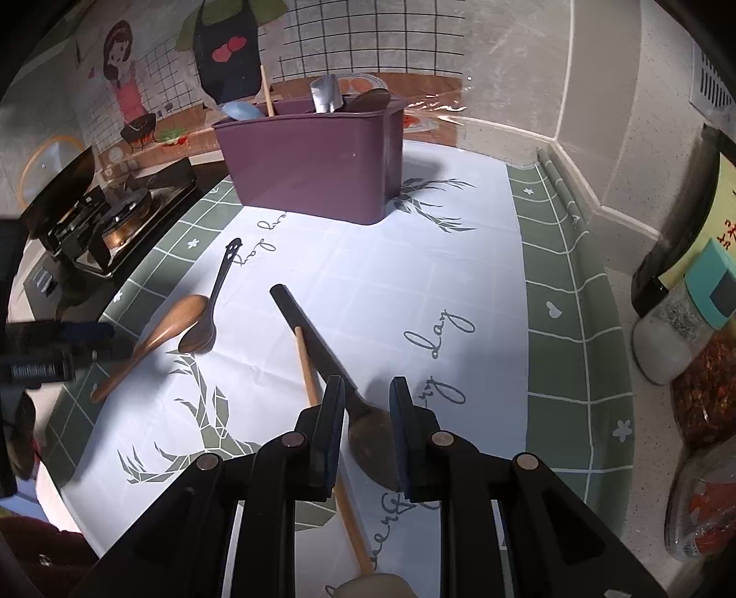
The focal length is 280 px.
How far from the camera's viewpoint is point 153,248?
257 mm

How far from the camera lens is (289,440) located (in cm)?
7.7

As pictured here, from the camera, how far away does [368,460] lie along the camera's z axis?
0.13m

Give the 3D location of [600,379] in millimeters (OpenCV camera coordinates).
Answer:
(155, 44, 137)

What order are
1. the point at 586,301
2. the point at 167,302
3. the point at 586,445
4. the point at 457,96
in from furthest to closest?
the point at 457,96 > the point at 167,302 > the point at 586,301 > the point at 586,445

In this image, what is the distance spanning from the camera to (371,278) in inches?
8.32

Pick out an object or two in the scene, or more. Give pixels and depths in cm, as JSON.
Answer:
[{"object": "counter", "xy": [566, 322], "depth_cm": 17.5}, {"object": "purple utensil bin", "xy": [318, 161], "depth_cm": 21.2}]

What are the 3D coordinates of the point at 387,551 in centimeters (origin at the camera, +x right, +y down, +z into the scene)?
(1.0, 11.8, 10.3)

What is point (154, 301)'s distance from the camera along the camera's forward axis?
21.5cm

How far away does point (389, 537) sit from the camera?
108 millimetres

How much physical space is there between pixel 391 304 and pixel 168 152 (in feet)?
2.30

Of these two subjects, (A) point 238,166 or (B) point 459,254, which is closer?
(B) point 459,254

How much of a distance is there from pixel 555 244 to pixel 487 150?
207mm

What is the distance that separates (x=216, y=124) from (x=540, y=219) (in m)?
0.35

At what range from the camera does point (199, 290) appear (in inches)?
8.61

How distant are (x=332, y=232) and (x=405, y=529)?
233mm

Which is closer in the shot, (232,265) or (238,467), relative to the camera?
(238,467)

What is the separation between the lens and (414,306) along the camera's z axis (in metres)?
0.19
